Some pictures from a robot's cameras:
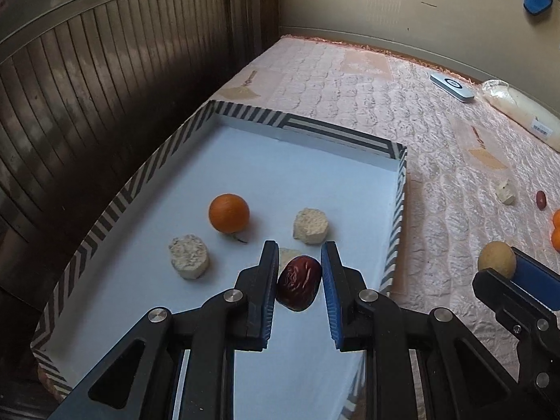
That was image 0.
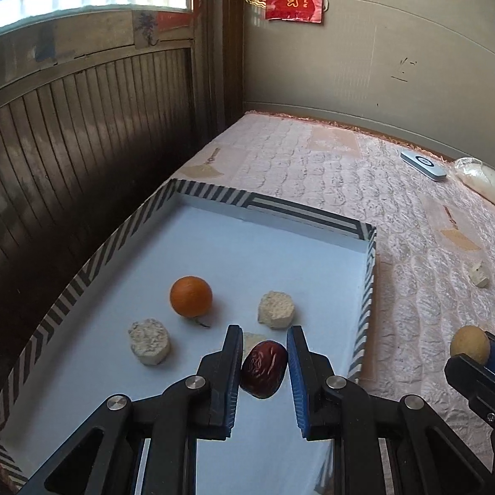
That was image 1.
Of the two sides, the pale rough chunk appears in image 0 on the left.
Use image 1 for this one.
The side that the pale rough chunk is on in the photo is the left.
